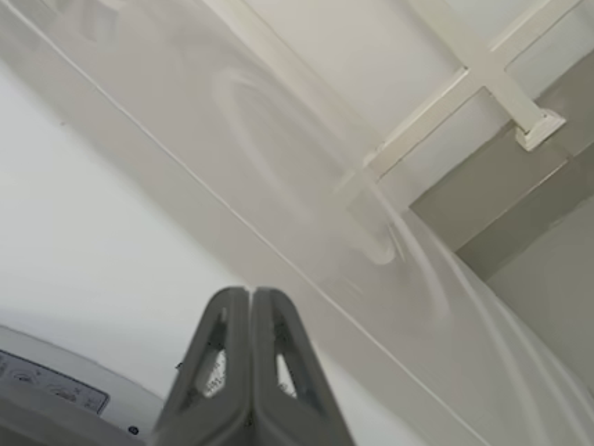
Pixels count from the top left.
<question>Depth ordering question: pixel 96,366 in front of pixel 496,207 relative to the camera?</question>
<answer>yes</answer>
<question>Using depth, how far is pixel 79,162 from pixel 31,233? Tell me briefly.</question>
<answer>Approximately 3.3 cm.</answer>
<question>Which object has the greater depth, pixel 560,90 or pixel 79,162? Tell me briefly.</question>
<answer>I think pixel 560,90.</answer>
